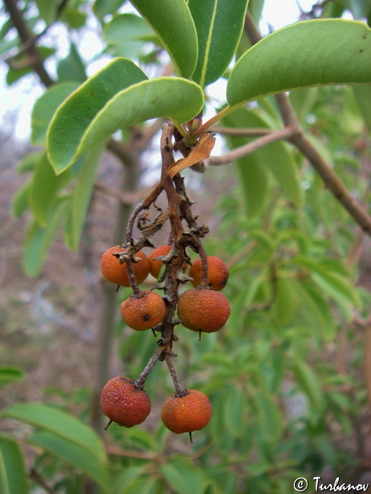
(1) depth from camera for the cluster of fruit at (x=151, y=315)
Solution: ~0.119 meters.
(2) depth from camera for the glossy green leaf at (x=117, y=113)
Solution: ~0.109 meters.
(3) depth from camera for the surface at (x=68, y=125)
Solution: ~0.120 meters.
